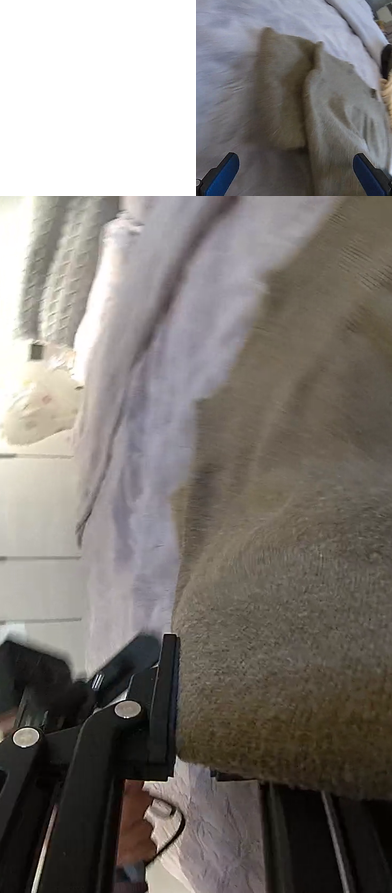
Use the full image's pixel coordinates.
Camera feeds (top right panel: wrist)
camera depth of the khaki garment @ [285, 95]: 15.2 cm
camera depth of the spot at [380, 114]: 34.7 cm
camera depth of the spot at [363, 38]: 43.5 cm
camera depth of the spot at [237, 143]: 11.6 cm
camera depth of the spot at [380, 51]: 51.5 cm
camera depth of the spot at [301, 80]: 17.1 cm
